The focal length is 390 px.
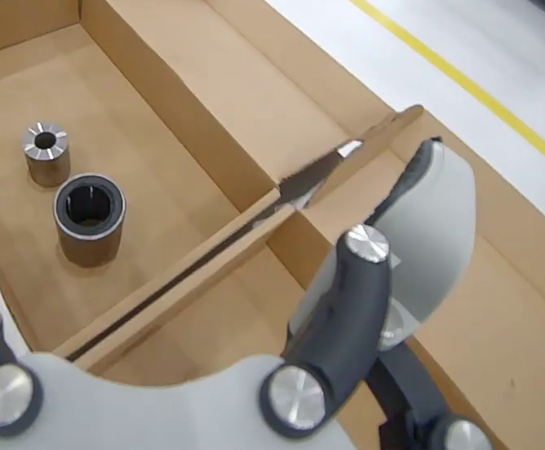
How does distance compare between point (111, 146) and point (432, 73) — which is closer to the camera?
point (111, 146)

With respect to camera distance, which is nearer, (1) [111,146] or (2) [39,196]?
(2) [39,196]

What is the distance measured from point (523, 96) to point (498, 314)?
5.357 feet

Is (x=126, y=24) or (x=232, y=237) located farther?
(x=126, y=24)

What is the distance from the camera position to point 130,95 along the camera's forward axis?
1.248 ft

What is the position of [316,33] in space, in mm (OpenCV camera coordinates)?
(181, -714, 1433)

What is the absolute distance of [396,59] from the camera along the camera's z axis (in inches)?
60.04

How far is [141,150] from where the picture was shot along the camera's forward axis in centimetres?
36.3

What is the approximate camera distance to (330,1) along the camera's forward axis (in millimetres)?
1557

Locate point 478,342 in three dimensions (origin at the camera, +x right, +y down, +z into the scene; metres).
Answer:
(0.151, 0.085, 0.355)

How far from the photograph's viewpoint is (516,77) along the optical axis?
174.1cm

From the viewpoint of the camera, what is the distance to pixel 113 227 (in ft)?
0.855

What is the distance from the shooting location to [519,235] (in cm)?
46.1

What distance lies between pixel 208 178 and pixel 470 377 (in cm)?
24.7

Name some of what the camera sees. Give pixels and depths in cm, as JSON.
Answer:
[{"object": "silver bushing", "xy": [46, 153], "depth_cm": 28.0}]

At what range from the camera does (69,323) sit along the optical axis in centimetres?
29.0

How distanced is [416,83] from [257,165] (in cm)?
137.2
